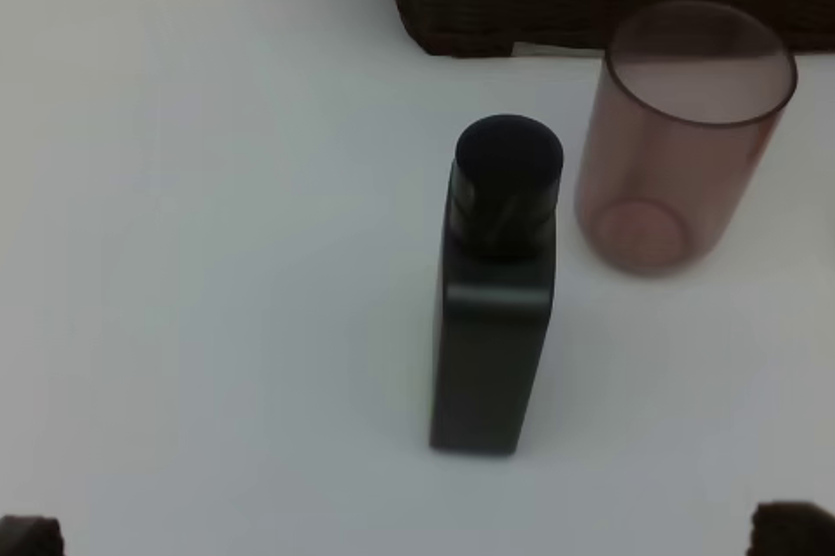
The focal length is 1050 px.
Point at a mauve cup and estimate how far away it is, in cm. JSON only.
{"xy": [677, 140], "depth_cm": 36.6}
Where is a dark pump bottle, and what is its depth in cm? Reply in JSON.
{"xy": [495, 295], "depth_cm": 31.3}
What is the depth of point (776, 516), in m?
0.114
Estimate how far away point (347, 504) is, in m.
0.373
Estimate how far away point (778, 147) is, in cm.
47.8
